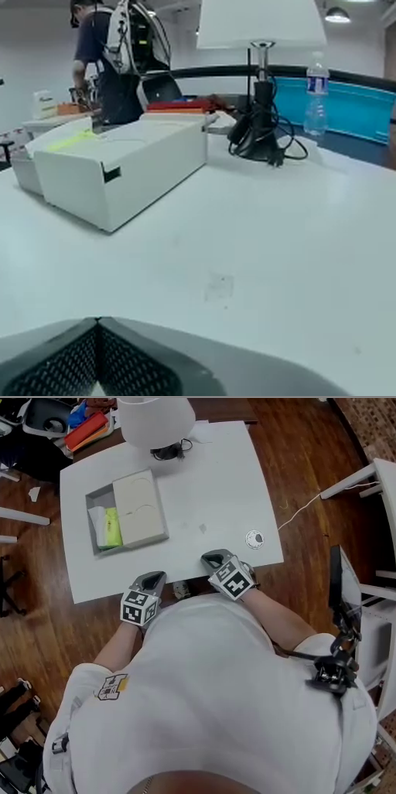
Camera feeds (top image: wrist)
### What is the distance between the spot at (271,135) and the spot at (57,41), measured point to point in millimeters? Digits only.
4671

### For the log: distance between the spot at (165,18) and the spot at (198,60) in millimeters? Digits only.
1288

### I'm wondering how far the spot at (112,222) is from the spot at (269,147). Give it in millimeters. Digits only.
334

